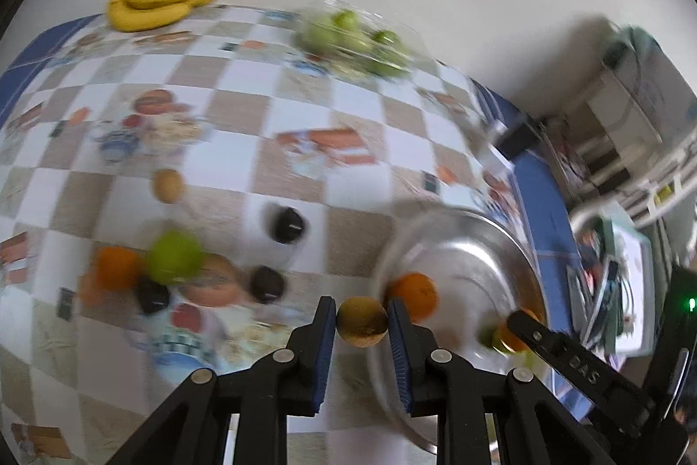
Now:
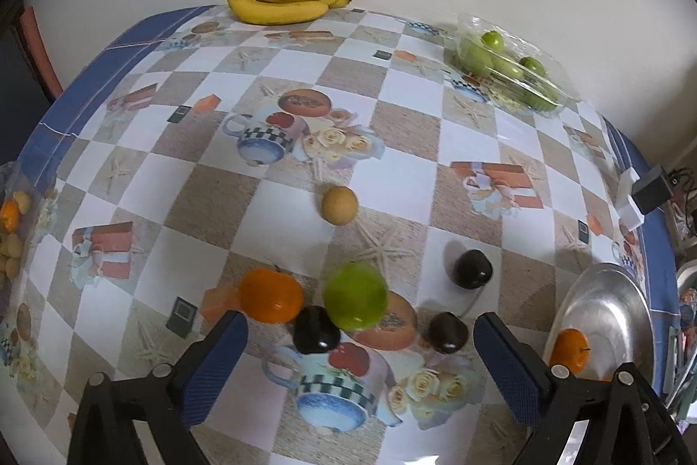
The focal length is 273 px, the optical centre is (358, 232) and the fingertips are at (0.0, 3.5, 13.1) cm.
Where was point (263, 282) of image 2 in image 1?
[108, 258]
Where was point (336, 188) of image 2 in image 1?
[164, 173]
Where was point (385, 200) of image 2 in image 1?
[211, 176]
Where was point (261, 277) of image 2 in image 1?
[107, 255]
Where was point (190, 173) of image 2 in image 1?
[66, 180]
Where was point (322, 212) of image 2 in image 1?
[157, 195]
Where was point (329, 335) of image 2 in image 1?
[159, 294]
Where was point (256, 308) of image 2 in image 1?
[107, 282]
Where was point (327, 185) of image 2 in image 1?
[161, 171]
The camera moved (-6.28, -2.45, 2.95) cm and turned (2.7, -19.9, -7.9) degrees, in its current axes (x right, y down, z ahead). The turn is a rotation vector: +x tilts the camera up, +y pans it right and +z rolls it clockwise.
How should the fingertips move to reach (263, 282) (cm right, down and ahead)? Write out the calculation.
Same point in image 1: (108, 258)
Lens distortion: too large to triangulate
Estimated depth ≈ 14.3 cm
Right of the camera ≈ -5.2 cm
Down from the camera ≈ 2.7 cm
From the fingertips = (right, down, depth) - fingertips = (-5.2, 2.7, 14.3) - (0.0, 3.5, 13.1) = (-5.2, -0.8, 1.2) cm
Between the fingers? no
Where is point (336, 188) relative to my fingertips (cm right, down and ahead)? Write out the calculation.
Same point in image 1: (164, 173)
Lens distortion: too large to triangulate
Estimated depth ≈ 18.3 cm
Right of the camera = (x - centre x) × depth / focal length = (336 - 358) × 18.3 / 273 = -1.5 cm
Down from the camera = (y - centre y) × depth / focal length = (188 - 232) × 18.3 / 273 = -2.9 cm
From the fingertips = (right, down, depth) - fingertips = (-1.5, -2.9, 18.3) - (0.0, 3.5, 13.1) = (-1.5, -6.4, 5.2) cm
Between the fingers? no
